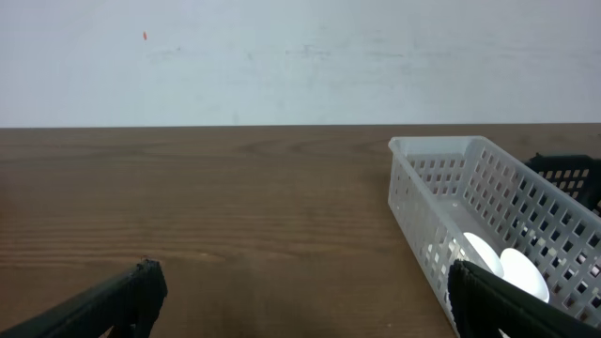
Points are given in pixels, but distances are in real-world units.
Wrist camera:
point-to-point distance the spot at pixel (x=100, y=320)–the spot at pixel (x=223, y=217) - 31.1 cm
d(the spot at pixel (x=350, y=144), the spot at pixel (x=303, y=198)) - 18.9 cm
depth of the spot at pixel (x=223, y=217) - 37.4 cm
more remote of the spot at pixel (x=301, y=190) and the spot at pixel (x=100, y=320) - the spot at pixel (x=301, y=190)
the spot at pixel (x=303, y=198) depth from viewpoint - 41.2 cm
the spot at pixel (x=508, y=87) camera depth - 61.3 cm
the spot at pixel (x=350, y=144) depth from viewpoint - 55.7 cm
